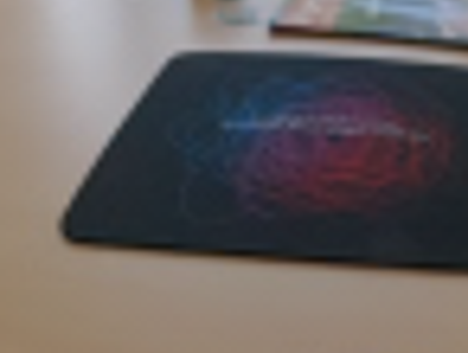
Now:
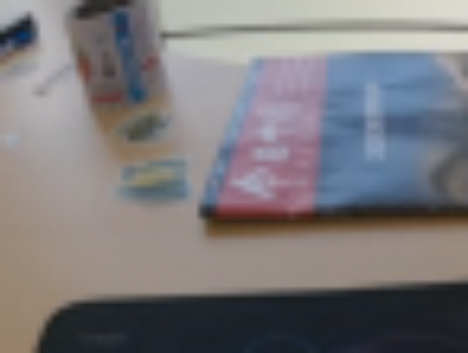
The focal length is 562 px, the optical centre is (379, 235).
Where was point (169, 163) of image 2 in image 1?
[244, 10]
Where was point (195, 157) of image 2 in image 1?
[260, 9]
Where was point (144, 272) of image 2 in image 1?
[230, 47]
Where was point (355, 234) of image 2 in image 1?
[353, 44]
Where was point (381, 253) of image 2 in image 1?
[366, 51]
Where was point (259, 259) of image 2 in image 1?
[298, 47]
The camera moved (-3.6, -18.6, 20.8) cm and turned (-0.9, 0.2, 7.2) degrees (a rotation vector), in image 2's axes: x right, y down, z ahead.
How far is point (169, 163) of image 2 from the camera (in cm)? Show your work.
Same point in image 1: (244, 10)
Lens distortion: too large to triangulate
Depth by eye ≈ 35.8 cm
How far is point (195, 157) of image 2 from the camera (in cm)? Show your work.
Same point in image 1: (260, 9)
Lens distortion: too large to triangulate
Depth by eye ≈ 36.3 cm
